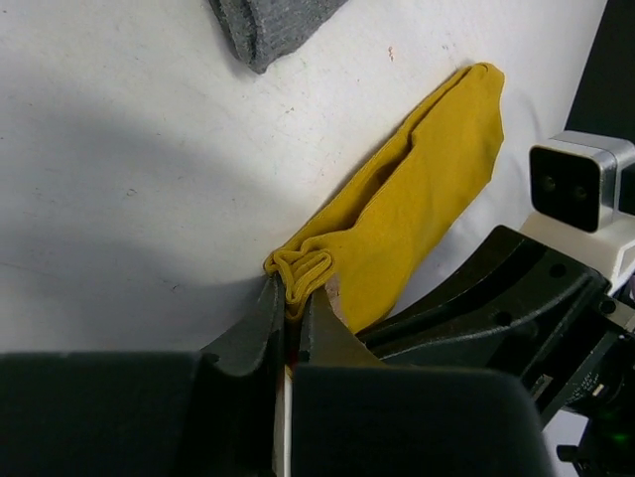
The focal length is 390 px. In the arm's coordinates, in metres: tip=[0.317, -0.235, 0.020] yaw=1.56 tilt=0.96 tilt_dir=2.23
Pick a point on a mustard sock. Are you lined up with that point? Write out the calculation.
Mustard sock: pixel (417, 190)
Going straight down, the gripper lands at: (280, 278)
Offset right in the image ~ 0.081 m
Offset up in the image ~ 0.026 m
Image right, in the arm's axes = (cos(yaw), sin(yaw)) = (cos(1.56), sin(1.56)) = (0.011, 1.000)
Image up, in the arm's axes = (-sin(yaw), cos(yaw)) = (-1.000, 0.011)
Move = offset right * image right + offset up * image up = 0.081 * (0.011, 1.000) + 0.026 * (-1.000, 0.011) = (-0.025, 0.081) m
Goal = tip + move = (0.317, -0.235) + (-0.025, 0.081) = (0.292, -0.154) m
Distance to move = sqrt((-0.025)**2 + 0.081**2) = 0.085 m
Lined up (within 0.02 m)? 0.085 >= 0.02, so no
